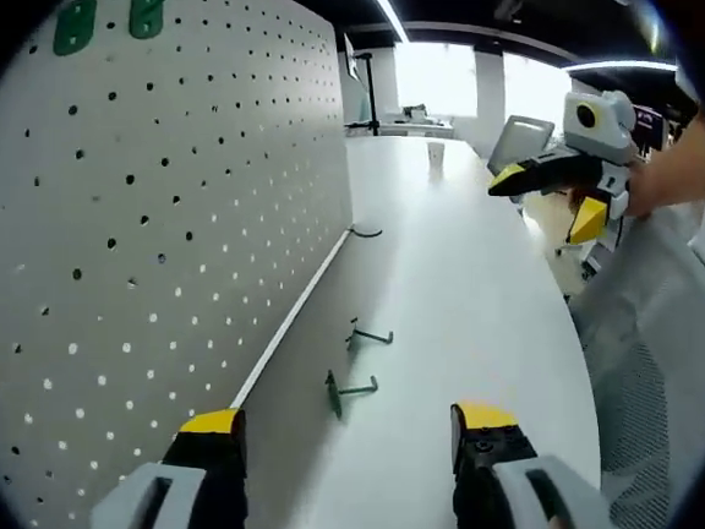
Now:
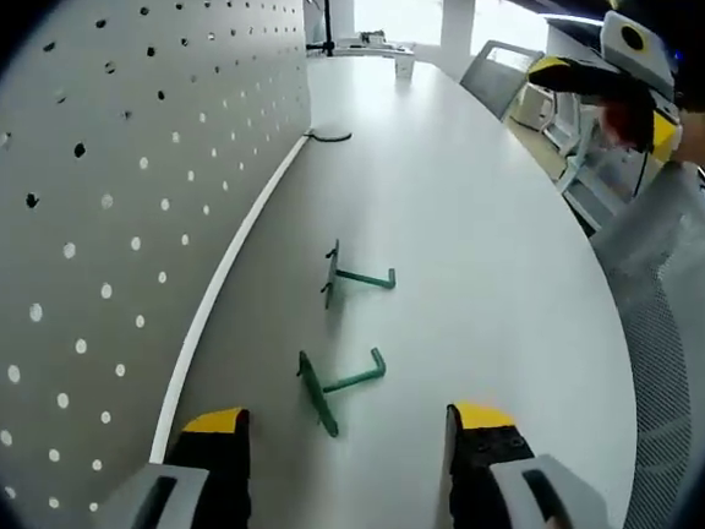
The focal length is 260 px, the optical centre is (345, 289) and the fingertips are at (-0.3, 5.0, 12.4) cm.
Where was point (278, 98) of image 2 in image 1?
[320, 189]
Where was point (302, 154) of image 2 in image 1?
[342, 251]
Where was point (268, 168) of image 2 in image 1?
[311, 267]
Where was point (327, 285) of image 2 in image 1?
[349, 338]
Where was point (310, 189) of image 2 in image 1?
[346, 276]
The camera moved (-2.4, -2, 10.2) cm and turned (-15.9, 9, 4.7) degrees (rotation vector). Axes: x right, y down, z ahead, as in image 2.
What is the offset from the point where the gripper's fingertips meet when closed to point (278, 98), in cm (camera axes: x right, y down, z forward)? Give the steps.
Same point in image 1: (320, 189)
Lens distortion: too large to triangulate
Estimated depth ≈ 19.1 cm
Right of the camera ≈ -6.4 cm
Down from the camera ≈ -18.1 cm
From the fingertips = (right, down, depth) - fingertips = (-6.4, -18.1, 19.1) - (-0.3, 5.0, 12.4) = (-6.1, -23.1, 6.7) cm
Between the fingers? no
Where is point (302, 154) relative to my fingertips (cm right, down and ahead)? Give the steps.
Same point in image 1: (342, 251)
Lens distortion: too large to triangulate
Estimated depth ≈ 26.8 cm
Right of the camera ≈ -5.0 cm
Down from the camera ≈ -15.5 cm
From the fingertips = (right, down, depth) - fingertips = (-5.0, -15.5, 26.8) - (-0.3, 5.0, 12.4) = (-4.7, -20.5, 14.4) cm
Between the fingers? no
